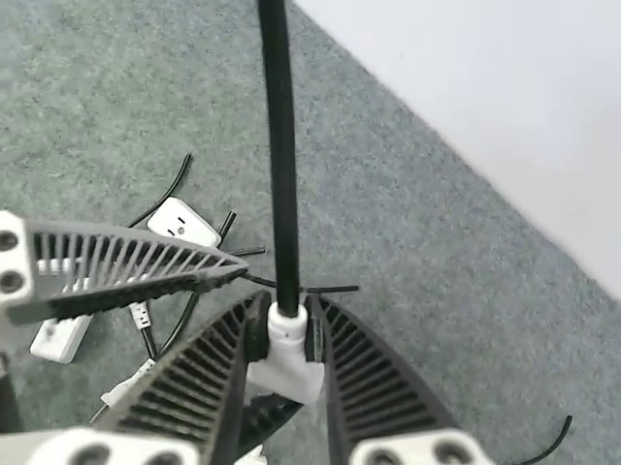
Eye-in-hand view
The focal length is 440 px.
**Question:** how far away is the point at 539,55 from the camera in this shot
Use a full sentence.
**Answer:** Measured from the camera, the point at 539,55 is 13.6 in away.

**Question:** Now find how far the white plug near 291,373 is from the point at 530,321. Reply in plain English.
**Answer:** Straight-line distance, the point at 530,321 to the white plug near 291,373: 14.6 in.

**Question:** How far are the point at 458,87 and the point at 561,71 from each other? Use a full sentence.
**Answer:** In the real scene, the point at 458,87 and the point at 561,71 are separated by 3.6 in, point to point.

**Question:** Could you check if the white plug near 291,373 is closer to the camera than 9 in? Reply YES or NO.
**Answer:** YES

**Question:** Check whether the distance from the camera to the point at 530,321 is below 10 in. Reply YES or NO.
**Answer:** NO

**Question:** distance between the point at 219,443 and the point at 24,227? Use a full sentence.
**Answer:** The distance separating the point at 219,443 and the point at 24,227 is roughly 3.1 in.

**Question:** How much distance separates the camera from the point at 323,415? Use a full sentence.
**Answer:** As far as I can tell, the point at 323,415 is 13.3 in from the camera.

**Question:** Do you think the point at 24,227 or the point at 458,87 is closer to the camera? Use a full sentence.
**Answer:** Looking at the point at 24,227 and the point at 458,87, what sits nearer the lens is the point at 24,227.

